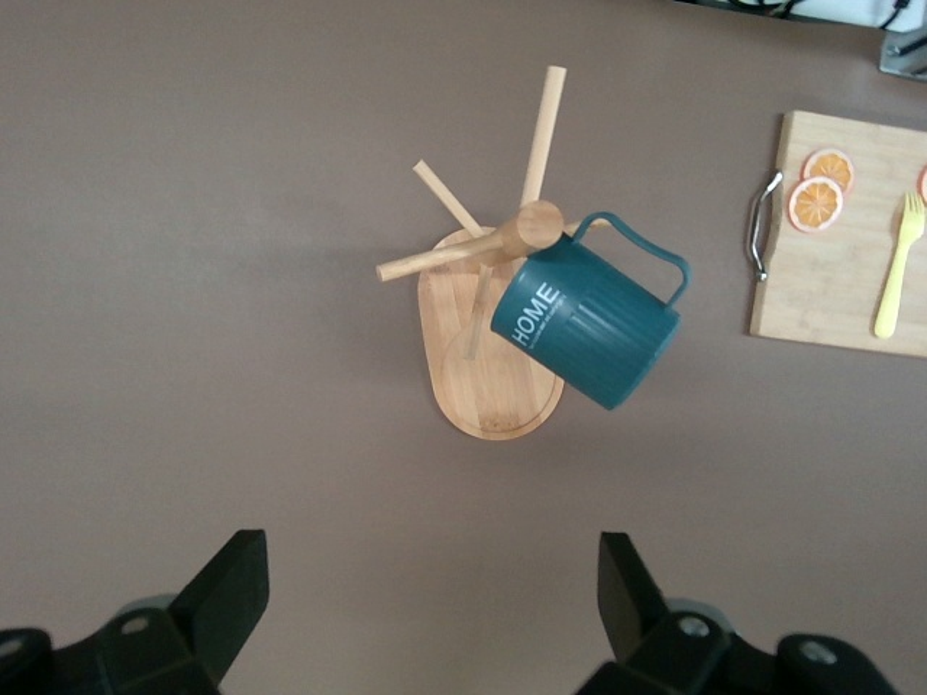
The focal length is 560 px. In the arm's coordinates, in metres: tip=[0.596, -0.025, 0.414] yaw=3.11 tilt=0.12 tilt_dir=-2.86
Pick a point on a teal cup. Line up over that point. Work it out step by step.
Teal cup: at (571, 310)
Where the gripper would land: (413, 393)
Gap right in the picture ≈ 0.092 m
Gap up in the picture ≈ 0.077 m
Picture right, in the arm's axes = (cos(yaw), sin(yaw)) = (cos(3.11), sin(3.11)) = (-1.000, 0.032)
Picture up, in the arm's axes = (-sin(yaw), cos(yaw)) = (-0.032, -1.000)
Move = gap right × picture right + gap up × picture up = 0.092 × (-1.000, 0.032) + 0.077 × (-0.032, -1.000) = (-0.094, -0.074) m
New position = tip + move = (0.596, -0.025) + (-0.094, -0.074) = (0.502, -0.099) m
Distance to move = √((-0.094)² + (-0.074)²) = 0.120 m
Lined up before moving (within 0.02 m)? 0.120 ≥ 0.02, so no
